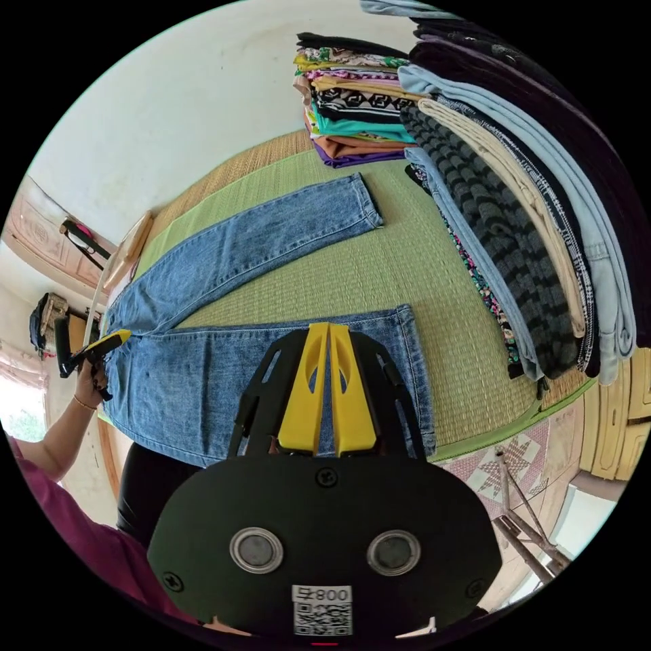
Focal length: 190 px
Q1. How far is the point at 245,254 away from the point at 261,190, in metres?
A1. 0.239 m

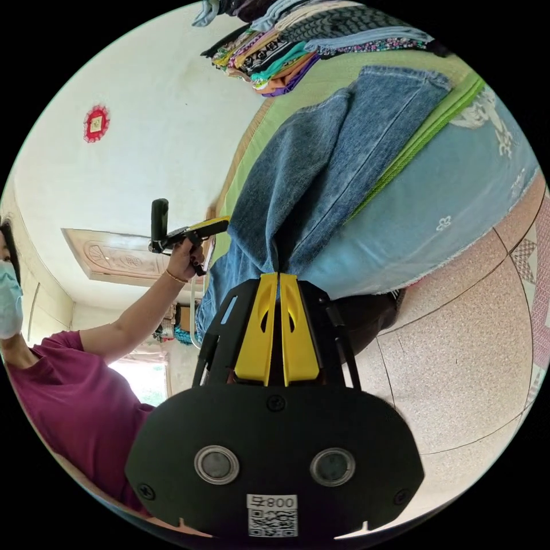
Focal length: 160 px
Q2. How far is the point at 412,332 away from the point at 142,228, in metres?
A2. 1.955 m

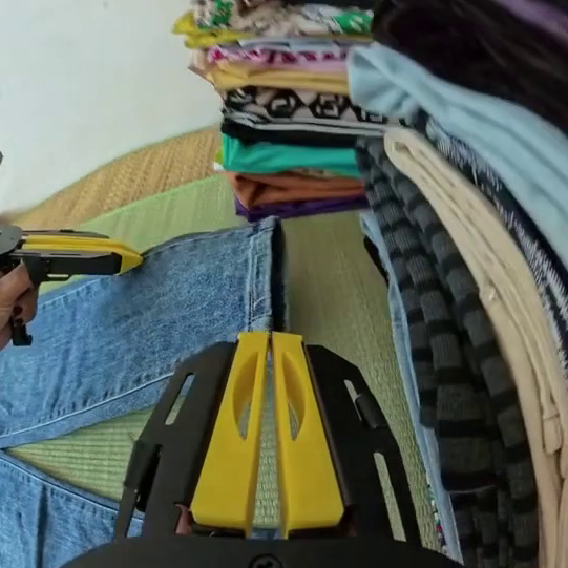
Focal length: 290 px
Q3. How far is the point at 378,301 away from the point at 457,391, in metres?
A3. 0.190 m

